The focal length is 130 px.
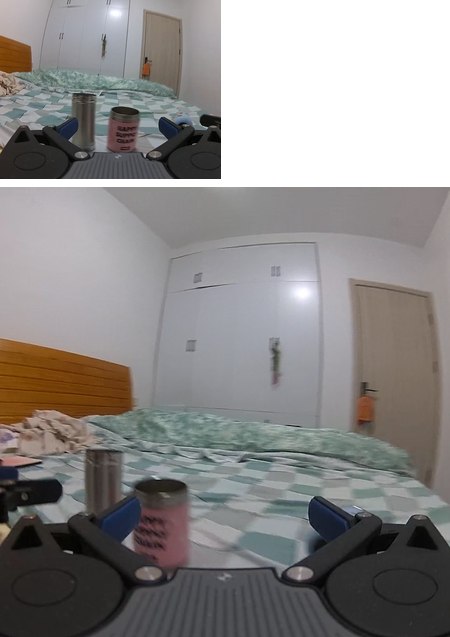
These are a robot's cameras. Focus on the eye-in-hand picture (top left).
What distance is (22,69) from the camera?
1.641m

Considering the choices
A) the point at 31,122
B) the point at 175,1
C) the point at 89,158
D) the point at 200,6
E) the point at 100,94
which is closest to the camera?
the point at 89,158

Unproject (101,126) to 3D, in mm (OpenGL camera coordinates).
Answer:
(-36, -142, -473)

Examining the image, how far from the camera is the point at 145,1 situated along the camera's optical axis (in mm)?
2224

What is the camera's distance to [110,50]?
2327mm

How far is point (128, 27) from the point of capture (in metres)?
2.285

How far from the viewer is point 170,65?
236.4 cm

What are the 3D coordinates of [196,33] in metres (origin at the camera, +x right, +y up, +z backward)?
(1.642, 1.093, -1.861)

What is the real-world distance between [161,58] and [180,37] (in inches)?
27.46

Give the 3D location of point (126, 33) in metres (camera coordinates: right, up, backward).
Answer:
(0.306, 1.091, -2.298)

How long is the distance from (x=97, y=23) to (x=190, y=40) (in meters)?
1.930

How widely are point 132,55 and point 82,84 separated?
144.5cm

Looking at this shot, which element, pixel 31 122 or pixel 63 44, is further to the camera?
pixel 63 44

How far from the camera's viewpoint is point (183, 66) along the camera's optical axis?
2.333 m

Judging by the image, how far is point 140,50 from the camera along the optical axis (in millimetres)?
2332

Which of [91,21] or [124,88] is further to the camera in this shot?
[91,21]

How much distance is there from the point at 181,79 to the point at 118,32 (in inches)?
64.74

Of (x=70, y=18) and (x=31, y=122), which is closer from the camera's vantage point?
(x=31, y=122)

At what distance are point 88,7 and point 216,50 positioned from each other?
100.25 inches

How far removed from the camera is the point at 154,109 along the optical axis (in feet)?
2.629

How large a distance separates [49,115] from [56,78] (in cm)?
81.1

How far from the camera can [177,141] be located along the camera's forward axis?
0.230 ft

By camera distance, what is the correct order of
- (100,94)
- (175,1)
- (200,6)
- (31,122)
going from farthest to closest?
(175,1), (200,6), (100,94), (31,122)
